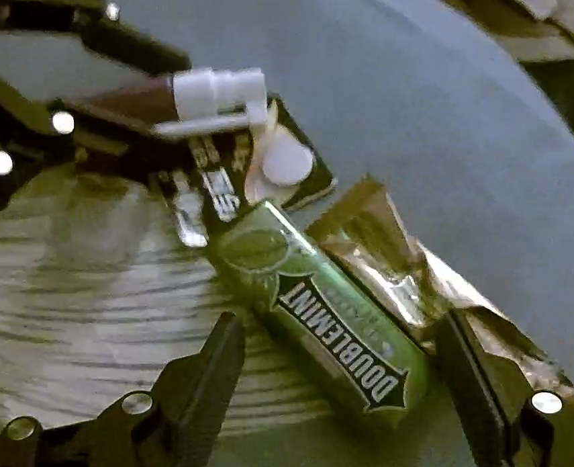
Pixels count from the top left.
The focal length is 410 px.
The range from the camera to pixel <314, 443> is one hundred twenty-three millimetres.
The camera is separated from pixel <13, 156> by one hundred eight millimetres.
Out of pixel <382, 338> and pixel <35, 82>, the one further from the camera is pixel <35, 82>.
From pixel <382, 338> to pixel <236, 63> it is one hundred fifty-three millimetres.
The camera sees pixel <361, 457> at a depth of one hundred nineteen millimetres.
Measured from the camera, the farther of pixel <511, 114> and pixel <236, 63> is pixel <236, 63>.
